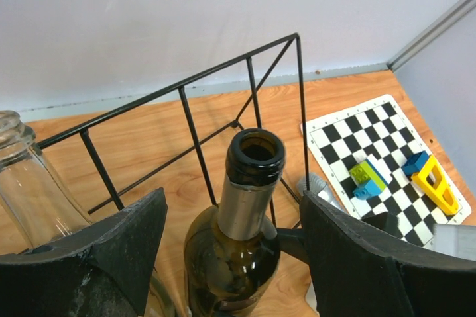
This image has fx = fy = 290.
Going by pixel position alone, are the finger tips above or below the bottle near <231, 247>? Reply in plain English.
The finger tips appear above the bottle near <231, 247> in the picture.
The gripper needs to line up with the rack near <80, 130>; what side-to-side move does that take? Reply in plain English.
Something like 10.2 centimeters left.
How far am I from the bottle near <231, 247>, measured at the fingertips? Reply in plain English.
approx 5.3 centimeters
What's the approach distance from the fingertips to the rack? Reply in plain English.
5.5 centimeters from the fingertips.
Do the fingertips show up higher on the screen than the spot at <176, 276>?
Yes.
